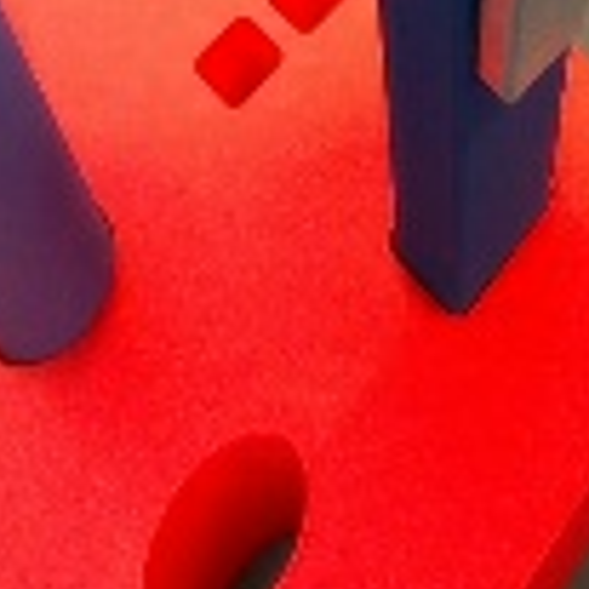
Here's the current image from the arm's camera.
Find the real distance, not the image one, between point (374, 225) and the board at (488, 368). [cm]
About 4 centimetres
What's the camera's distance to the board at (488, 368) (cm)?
About 19 centimetres
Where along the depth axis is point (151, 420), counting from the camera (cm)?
About 20 centimetres
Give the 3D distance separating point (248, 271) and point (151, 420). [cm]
About 3 centimetres
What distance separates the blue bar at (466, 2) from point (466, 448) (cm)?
About 8 centimetres
